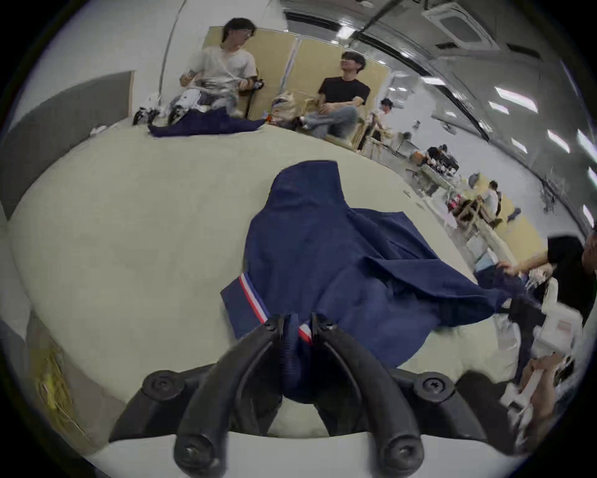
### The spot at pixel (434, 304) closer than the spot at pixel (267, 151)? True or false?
true

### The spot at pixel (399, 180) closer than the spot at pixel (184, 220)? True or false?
false

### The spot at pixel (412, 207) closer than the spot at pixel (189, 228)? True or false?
false

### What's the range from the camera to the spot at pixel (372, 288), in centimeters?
22.9

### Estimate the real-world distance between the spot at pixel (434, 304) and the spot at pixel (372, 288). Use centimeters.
16.0

